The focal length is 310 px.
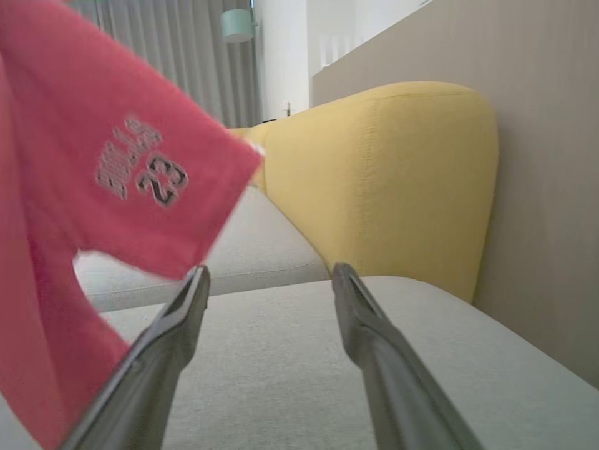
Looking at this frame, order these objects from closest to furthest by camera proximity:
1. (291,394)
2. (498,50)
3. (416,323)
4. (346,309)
(346,309) < (291,394) < (416,323) < (498,50)

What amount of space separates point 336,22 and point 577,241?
1.63 m

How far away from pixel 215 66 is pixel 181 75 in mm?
380

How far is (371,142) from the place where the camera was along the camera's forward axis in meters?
0.58

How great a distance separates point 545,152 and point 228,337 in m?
0.61

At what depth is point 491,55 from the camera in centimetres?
66.2

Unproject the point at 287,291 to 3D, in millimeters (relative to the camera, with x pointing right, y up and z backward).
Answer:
(-19, -104, -473)

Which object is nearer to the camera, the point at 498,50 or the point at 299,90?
the point at 498,50

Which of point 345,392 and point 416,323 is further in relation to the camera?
point 416,323

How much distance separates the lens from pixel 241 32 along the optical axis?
2841 millimetres

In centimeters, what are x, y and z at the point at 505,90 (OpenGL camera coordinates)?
(39.3, 25.6, -63.9)

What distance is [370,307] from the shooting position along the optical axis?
8.7cm

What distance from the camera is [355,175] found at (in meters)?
0.60

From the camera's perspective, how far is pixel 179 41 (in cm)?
320.0

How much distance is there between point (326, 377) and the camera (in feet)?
0.92

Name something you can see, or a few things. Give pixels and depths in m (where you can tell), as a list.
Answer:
- yellow backrest (397,175): 0.581 m
- garment (24,157)

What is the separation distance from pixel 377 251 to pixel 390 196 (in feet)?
0.36

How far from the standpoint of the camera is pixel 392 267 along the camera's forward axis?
634 mm
